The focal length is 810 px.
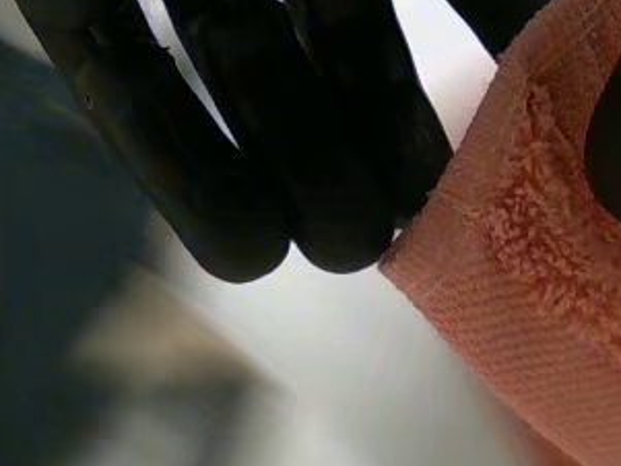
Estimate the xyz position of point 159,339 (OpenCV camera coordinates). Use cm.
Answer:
(-5.8, 4.2, 33.0)

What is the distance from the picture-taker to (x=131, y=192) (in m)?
0.364

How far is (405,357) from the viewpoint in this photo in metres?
0.298

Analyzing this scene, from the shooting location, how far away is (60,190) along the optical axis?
0.359 m

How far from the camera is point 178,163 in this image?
12.0cm

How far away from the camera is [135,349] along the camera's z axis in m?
0.325

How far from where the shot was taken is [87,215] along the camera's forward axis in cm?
35.1

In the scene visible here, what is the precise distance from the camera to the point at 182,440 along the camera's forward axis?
0.331 meters

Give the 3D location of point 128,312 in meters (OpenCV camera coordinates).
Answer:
(-0.070, 0.032, 0.332)

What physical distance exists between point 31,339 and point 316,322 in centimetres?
10.6

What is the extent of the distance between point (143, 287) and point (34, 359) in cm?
5.0

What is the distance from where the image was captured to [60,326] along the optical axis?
322 mm

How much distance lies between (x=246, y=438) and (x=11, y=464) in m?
0.083

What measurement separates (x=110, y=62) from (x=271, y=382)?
22.3 centimetres

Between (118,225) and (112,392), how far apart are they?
0.074 meters

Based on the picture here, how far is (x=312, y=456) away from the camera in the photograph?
30.0 centimetres

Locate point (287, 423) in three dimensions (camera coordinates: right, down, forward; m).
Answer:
(-0.008, 0.074, 0.314)
